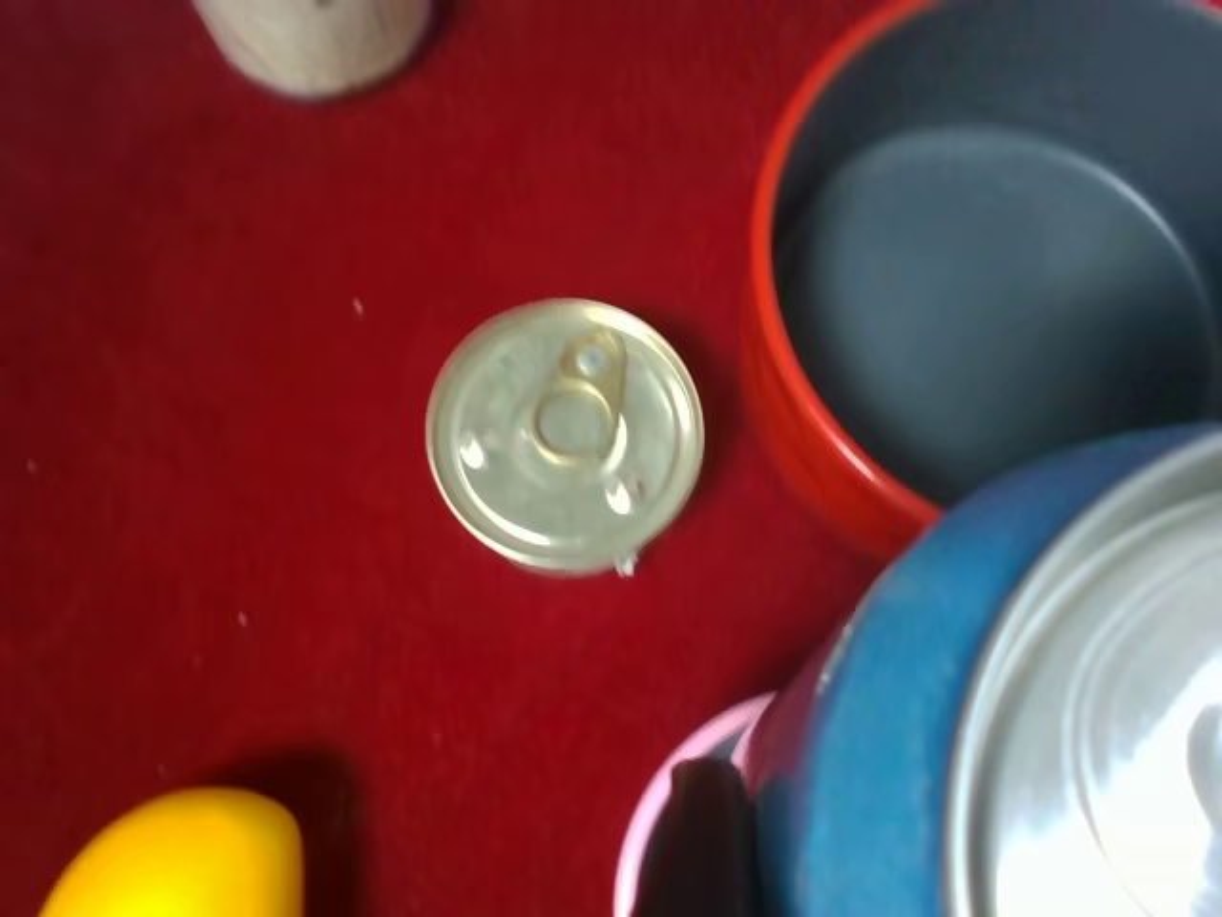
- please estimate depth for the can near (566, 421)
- 28.2 cm.
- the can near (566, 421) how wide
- 6.8 cm.
